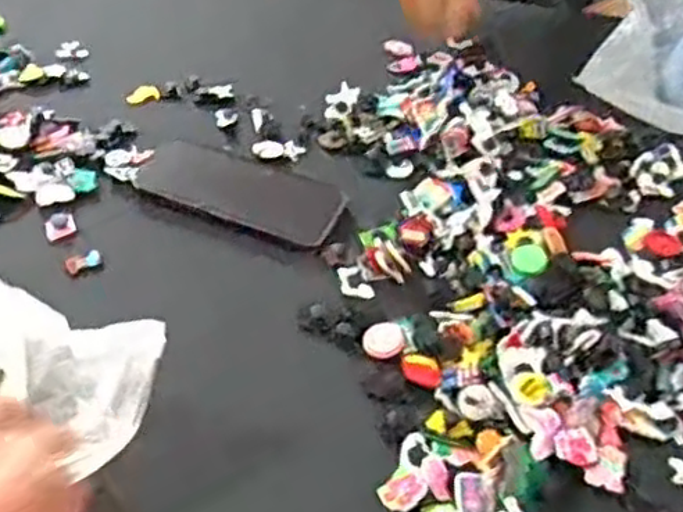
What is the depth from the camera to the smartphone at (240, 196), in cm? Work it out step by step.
Edges: (147, 159), (337, 224)
True span parallel to the image plane ≈ 16.2 cm
Span in pixels = √((337 − 147)² + (224 − 159)²) = 201 px
Focal length ≈ 870 px
Depth = focal length × true span ÷ span in pixels = 870 × 16.2 ÷ 201 = 70.1 cm
